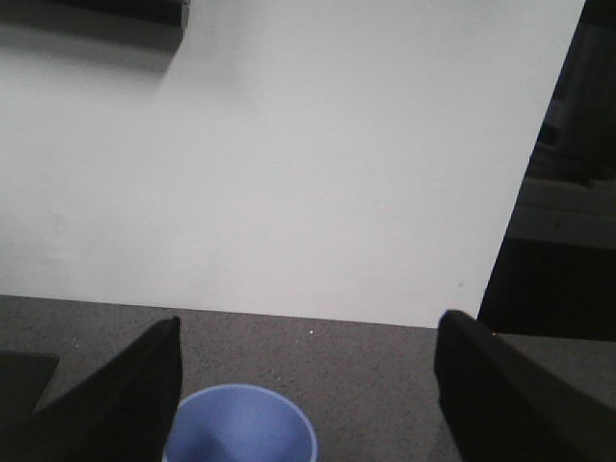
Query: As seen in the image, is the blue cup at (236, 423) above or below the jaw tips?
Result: Below.
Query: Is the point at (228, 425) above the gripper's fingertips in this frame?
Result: No.
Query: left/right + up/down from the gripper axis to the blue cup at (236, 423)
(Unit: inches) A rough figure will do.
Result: Left 2 inches; down 6 inches.
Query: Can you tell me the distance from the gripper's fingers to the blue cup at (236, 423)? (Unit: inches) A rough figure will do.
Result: 8 inches.
